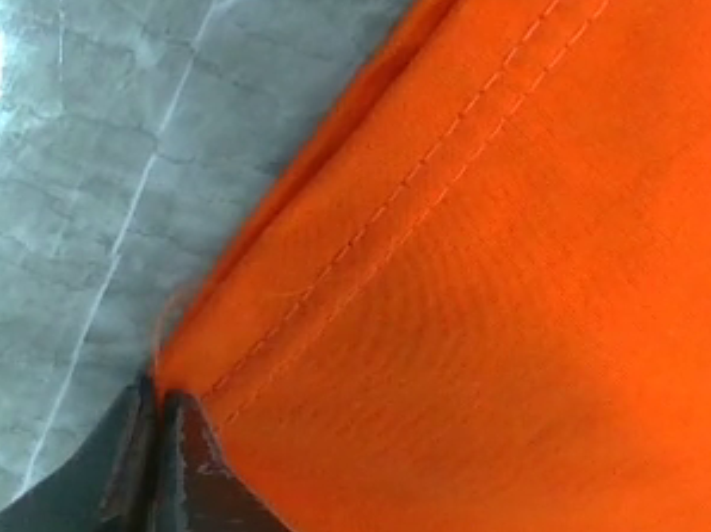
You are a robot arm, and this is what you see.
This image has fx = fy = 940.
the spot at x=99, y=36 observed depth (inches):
5
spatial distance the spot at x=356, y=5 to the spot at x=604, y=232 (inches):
2
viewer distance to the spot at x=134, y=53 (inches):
5
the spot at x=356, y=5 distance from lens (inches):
5
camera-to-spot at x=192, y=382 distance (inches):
6
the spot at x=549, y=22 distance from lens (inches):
5
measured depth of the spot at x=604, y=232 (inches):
6
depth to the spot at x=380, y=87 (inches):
5
